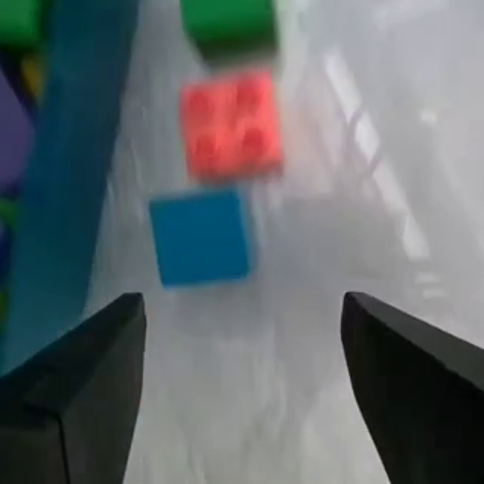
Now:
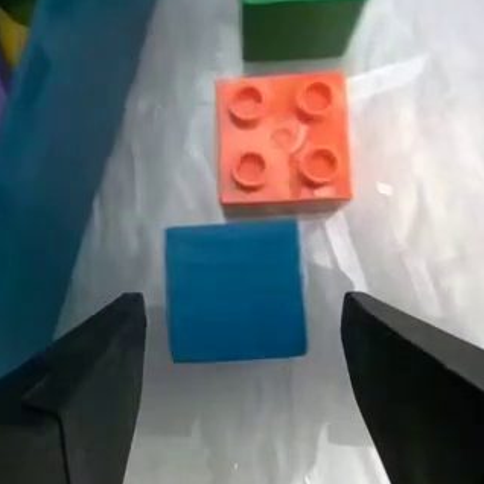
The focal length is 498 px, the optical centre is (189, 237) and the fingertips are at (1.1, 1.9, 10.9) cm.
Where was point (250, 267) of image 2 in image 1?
[206, 221]
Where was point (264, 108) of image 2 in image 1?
[212, 106]
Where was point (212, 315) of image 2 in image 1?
[186, 255]
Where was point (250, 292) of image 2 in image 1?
[208, 237]
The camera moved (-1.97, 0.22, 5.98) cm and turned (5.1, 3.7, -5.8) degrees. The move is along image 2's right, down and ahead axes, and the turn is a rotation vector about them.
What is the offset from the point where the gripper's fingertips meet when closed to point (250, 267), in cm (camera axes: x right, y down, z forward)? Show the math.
In image 1: (206, 221)
Lens distortion: small
Without the rotation = (206, 221) rotated by (-5.1, -3.7, 5.8) degrees = (173, 265)
Parallax in x = 173 - 250 = -77 px
Pixels from centre = 173 - 189 = -16 px
Depth = (focal length × move right - pixels from centre × move ahead) / parallax = (498 × (-1.97) - (-16) × 5.98) / (-77) = (-981.06 - (-95.68)) / (-77) = -885.38 / (-77) = 11.5 cm
Right of the camera = (x - centre x) × depth / focal length = (250 - 189) × 11.5 / 498 = 1.4 cm
Down from the camera = (y - centre y) × depth / focal length = (267 - 237) × 11.5 / 498 = 0.7 cm
From the fingertips = (right, down, depth) - fingertips = (1.4, 0.7, 11.5) - (1.1, 1.9, 10.9) = (0.3, -1.2, 0.6) cm
If I closed now, would that point be between the fingertips? maybe
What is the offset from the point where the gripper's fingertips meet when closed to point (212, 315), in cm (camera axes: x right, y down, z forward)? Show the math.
In image 1: (186, 255)
Lens distortion: small
Without the rotation = (186, 255) rotated by (-5.1, -3.7, 5.8) degrees = (150, 298)
Parallax in x = 150 - 212 = -62 px
Pixels from centre = 150 - 189 = -39 px
Depth = (focal length × move right - pixels from centre × move ahead) / parallax = (498 × (-1.97) - (-39) × 5.98) / (-62) = (-981.06 - (-233.22)) / (-62) = -747.84 / (-62) = 12.1 cm
Right of the camera = (x - centre x) × depth / focal length = (212 - 189) × 12.1 / 498 = 0.6 cm
Down from the camera = (y - centre y) × depth / focal length = (315 - 237) × 12.1 / 498 = 1.9 cm
From the fingertips = (right, down, depth) - fingertips = (0.6, 1.9, 12.1) - (1.1, 1.9, 10.9) = (-0.5, 0.0, 1.2) cm
If I closed now, would that point be between the fingertips? maybe
